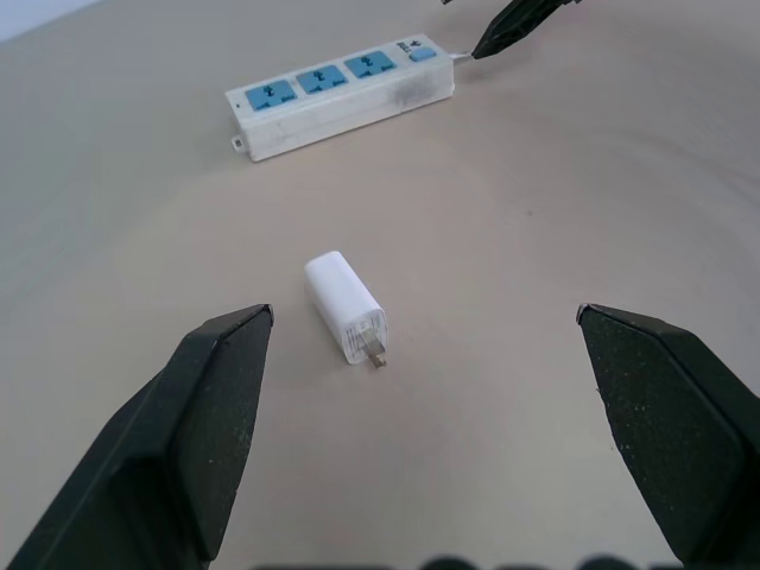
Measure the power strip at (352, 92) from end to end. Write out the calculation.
Actual size ≈ 16.7 cm
Edge pixels: (237, 127), (452, 62)
Apparent size = √((452 − 237)² + (127 − 62)²) = 225 px
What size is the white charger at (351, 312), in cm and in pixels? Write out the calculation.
Actual size ≈ 6.3 cm
Edge pixels: (318, 256), (383, 365)
Apparent size = √((383 − 318)² + (365 − 256)²) = 127 px
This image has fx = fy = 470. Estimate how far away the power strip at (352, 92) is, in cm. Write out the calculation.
Depth = focal length × actual size / apparent size = 470 × 16.7 / 225 = 34.9 cm
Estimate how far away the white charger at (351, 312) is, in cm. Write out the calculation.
Depth = focal length × actual size / apparent size = 470 × 6.3 / 127 = 23.3 cm
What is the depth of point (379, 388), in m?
0.223
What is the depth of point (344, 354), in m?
0.224
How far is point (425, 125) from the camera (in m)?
0.351
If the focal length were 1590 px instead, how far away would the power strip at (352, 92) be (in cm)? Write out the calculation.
Depth = focal length × actual size / apparent size = 1590 × 16.7 / 225 = 118.0 cm
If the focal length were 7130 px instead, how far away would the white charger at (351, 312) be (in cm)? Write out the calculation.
Depth = focal length × actual size / apparent size = 7130 × 6.3 / 127 = 353.7 cm
